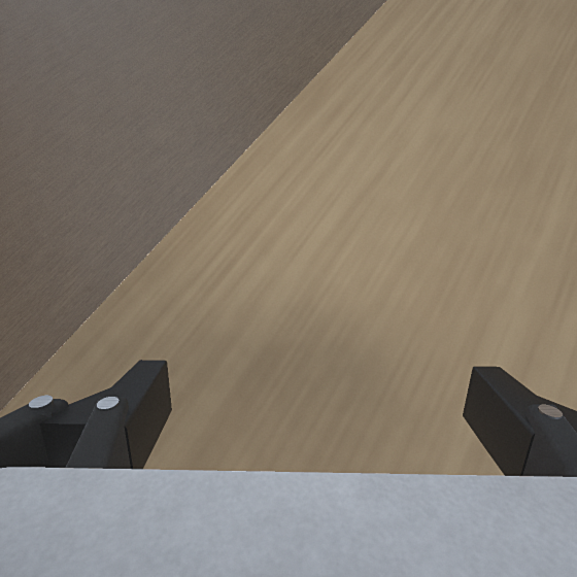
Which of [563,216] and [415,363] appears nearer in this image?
[415,363]

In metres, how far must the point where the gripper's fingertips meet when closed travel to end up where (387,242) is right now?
0.099

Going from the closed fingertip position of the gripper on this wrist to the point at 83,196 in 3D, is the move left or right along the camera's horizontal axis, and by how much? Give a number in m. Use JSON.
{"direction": "left", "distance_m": 0.888}

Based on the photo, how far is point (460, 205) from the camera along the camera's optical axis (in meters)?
0.188

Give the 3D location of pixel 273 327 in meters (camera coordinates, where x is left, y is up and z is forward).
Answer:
(0.007, -0.018, 0.165)

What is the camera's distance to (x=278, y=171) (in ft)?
0.695

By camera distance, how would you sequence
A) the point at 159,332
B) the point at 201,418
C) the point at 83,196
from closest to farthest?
the point at 201,418, the point at 159,332, the point at 83,196

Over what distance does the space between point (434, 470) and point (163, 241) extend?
0.537 feet

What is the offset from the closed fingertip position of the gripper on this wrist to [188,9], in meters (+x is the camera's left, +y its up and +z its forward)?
(0.640, 1.782, 2.164)

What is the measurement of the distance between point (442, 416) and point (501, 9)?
0.309 metres

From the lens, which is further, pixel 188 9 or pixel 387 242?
pixel 188 9

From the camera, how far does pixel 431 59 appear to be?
251 millimetres

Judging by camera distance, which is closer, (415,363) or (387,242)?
(415,363)

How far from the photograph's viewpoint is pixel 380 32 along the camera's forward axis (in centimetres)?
27.2

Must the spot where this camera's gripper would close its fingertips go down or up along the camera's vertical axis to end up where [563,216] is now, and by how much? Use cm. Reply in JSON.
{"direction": "up", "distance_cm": 6.6}

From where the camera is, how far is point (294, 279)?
0.576ft

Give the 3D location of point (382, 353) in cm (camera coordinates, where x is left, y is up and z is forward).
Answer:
(-4.0, -2.8, 15.4)

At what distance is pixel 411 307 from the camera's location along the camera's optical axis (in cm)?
16.3

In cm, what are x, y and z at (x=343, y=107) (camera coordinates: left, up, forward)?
(-3.6, 11.7, 23.4)

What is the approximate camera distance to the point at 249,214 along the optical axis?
198 millimetres

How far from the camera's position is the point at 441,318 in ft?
0.523

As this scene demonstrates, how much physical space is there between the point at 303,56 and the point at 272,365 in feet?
7.113

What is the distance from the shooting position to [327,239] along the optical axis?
0.185 m

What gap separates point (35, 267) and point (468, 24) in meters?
1.581

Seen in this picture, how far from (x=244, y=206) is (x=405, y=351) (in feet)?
0.374

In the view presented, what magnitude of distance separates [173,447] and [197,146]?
1.699m

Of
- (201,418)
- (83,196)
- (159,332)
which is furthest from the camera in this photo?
(83,196)
